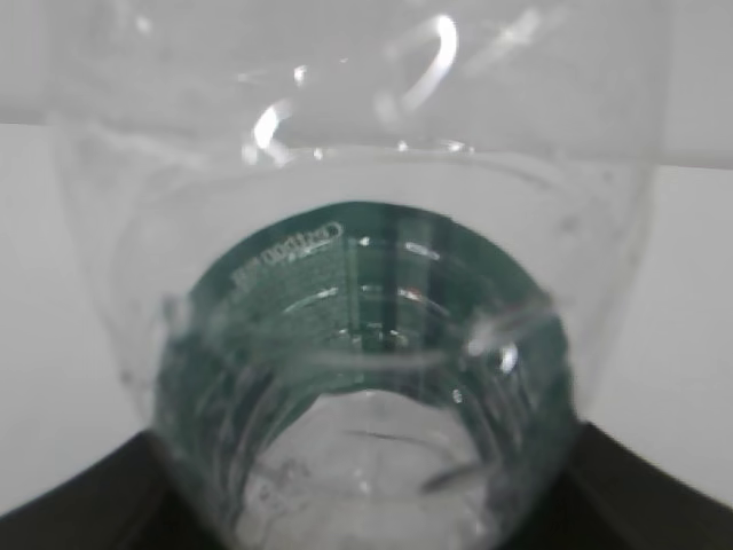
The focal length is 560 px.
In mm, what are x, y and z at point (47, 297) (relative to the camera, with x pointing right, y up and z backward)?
(-144, -19, -253)

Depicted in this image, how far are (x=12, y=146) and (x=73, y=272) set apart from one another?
141mm

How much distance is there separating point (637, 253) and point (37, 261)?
29.9 cm

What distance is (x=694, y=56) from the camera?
346 mm

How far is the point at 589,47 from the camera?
1.097 ft

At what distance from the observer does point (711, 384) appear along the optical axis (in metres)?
0.229

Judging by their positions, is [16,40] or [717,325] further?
[16,40]

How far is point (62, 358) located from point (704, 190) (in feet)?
1.169

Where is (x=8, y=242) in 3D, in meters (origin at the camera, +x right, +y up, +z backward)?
(-0.179, 0.006, -0.282)

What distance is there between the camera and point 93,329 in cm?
24.0

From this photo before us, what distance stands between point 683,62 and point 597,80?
5.8cm

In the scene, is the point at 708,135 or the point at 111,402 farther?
the point at 708,135

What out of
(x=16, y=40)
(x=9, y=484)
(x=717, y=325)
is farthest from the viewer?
(x=16, y=40)

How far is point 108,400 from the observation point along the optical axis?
0.213m

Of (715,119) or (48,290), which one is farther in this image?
(715,119)

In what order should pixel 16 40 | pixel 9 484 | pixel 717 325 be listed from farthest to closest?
pixel 16 40 > pixel 717 325 > pixel 9 484

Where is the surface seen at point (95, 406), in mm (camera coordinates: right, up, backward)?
(-102, -56, -211)

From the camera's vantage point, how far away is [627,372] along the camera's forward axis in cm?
23.2

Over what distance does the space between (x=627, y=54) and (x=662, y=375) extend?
201 mm

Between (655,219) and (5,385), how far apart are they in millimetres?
324

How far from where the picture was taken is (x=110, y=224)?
294mm

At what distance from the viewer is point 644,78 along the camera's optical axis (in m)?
0.342

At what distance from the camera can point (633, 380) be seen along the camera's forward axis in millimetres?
229
